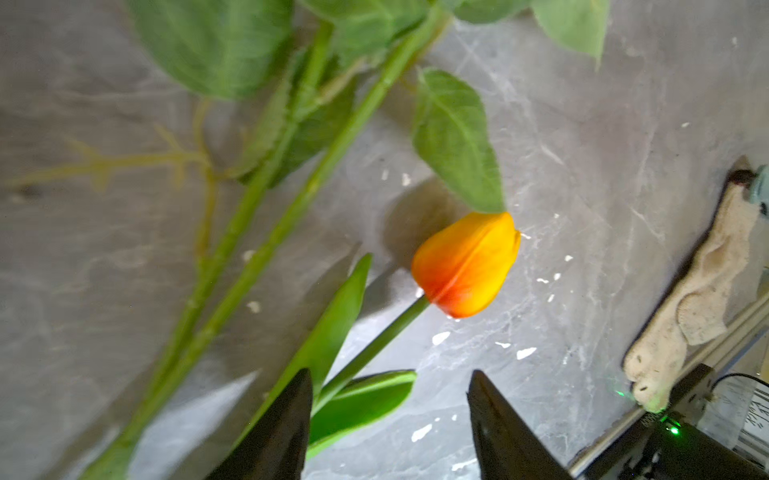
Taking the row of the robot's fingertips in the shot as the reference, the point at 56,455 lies below it.
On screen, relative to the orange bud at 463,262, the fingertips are lower.
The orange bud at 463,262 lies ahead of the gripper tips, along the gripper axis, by 2.3 centimeters.
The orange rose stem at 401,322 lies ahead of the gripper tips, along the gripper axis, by 3.1 centimeters.
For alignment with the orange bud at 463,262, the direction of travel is right.
